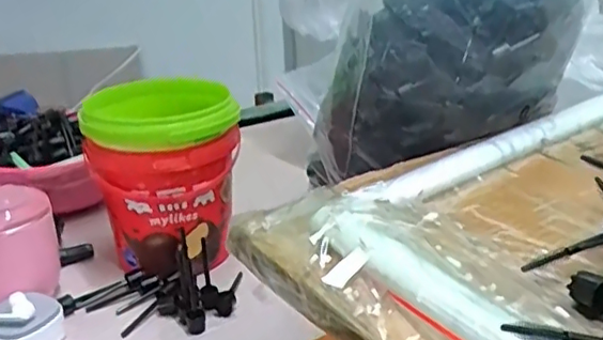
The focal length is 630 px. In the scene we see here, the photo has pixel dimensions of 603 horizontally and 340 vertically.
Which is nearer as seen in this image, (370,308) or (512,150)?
(370,308)

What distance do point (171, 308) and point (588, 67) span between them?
15.84 inches

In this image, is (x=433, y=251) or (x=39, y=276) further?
(x=39, y=276)

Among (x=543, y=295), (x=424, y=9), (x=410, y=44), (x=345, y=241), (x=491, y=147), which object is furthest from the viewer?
(x=424, y=9)

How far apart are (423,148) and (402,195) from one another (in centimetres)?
12.0

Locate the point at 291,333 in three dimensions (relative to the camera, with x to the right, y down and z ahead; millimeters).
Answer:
(-8, 132, 507)

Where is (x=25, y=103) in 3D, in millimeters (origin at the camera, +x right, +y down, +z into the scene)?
(-362, -88, 821)

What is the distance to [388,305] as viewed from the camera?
0.278 m

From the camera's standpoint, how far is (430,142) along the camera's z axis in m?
0.465

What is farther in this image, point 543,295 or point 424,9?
point 424,9

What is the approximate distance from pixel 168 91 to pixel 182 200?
130mm

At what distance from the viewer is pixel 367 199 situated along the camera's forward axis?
35.2 centimetres

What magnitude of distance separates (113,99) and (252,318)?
225mm

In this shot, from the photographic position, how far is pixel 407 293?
0.899ft

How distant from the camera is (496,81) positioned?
1.448 ft

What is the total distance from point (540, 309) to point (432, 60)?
221 mm

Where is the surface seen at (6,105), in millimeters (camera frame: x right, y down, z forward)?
(-378, -83, 805)

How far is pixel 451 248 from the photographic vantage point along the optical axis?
31.0 cm

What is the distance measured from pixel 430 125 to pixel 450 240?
0.155 metres

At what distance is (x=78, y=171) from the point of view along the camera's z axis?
62.7 cm

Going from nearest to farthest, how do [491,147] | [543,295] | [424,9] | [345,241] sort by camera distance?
[543,295], [345,241], [491,147], [424,9]

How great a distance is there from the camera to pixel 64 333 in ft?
1.593

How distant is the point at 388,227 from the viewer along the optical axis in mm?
323
